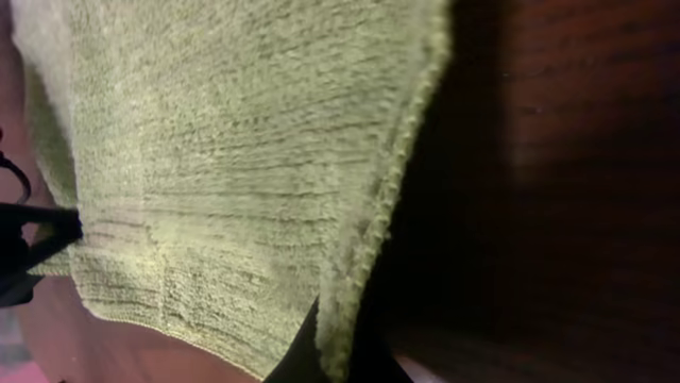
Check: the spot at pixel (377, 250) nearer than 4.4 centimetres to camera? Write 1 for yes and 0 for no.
0
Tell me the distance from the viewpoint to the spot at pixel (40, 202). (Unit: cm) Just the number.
30.2
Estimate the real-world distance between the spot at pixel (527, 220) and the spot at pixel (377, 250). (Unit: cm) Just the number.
3.1
